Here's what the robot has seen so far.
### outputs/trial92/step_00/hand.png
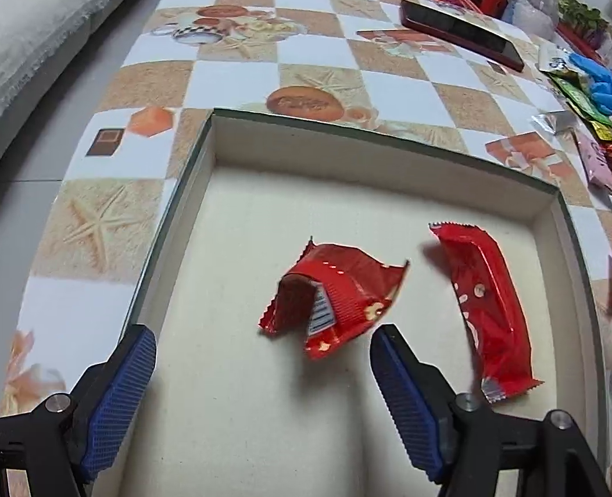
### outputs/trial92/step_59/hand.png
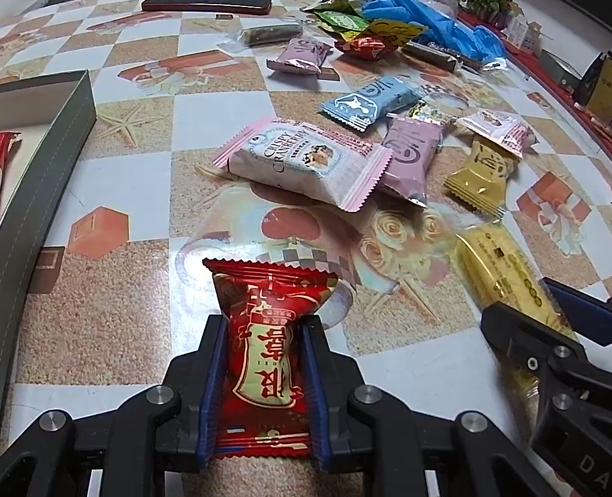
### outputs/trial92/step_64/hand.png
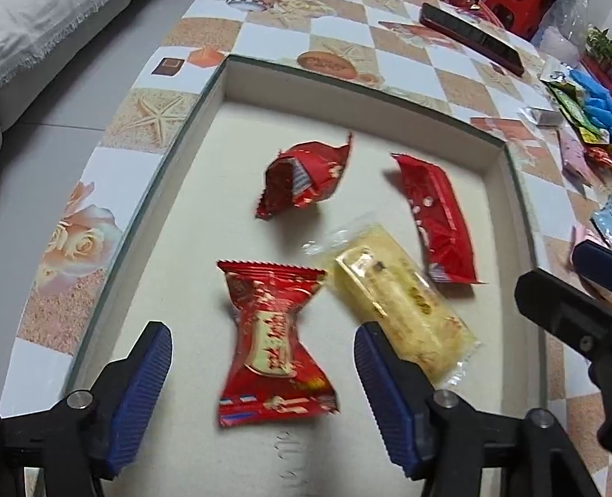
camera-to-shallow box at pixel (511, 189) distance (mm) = 211
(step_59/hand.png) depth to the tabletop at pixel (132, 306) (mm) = 125
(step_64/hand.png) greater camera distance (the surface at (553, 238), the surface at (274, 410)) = surface at (553, 238)
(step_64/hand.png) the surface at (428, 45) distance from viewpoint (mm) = 347
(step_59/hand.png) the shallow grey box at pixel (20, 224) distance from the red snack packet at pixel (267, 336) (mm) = 108
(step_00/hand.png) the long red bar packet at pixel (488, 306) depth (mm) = 150
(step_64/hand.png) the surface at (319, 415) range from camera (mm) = 144
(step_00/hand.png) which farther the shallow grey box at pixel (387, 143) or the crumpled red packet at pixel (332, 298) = shallow grey box
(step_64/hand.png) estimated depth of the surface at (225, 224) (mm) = 182
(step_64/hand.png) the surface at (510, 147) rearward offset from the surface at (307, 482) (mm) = 153
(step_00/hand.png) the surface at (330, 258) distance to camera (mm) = 126
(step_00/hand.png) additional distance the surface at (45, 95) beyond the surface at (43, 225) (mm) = 229
